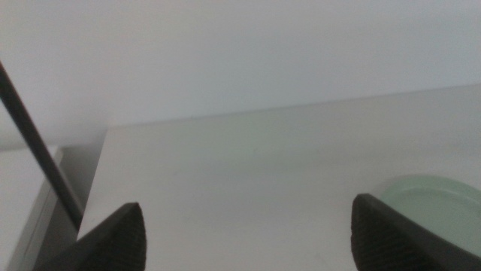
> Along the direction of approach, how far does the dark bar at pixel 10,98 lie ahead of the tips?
Roughly 30.6 cm.
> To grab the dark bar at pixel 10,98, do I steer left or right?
Left.
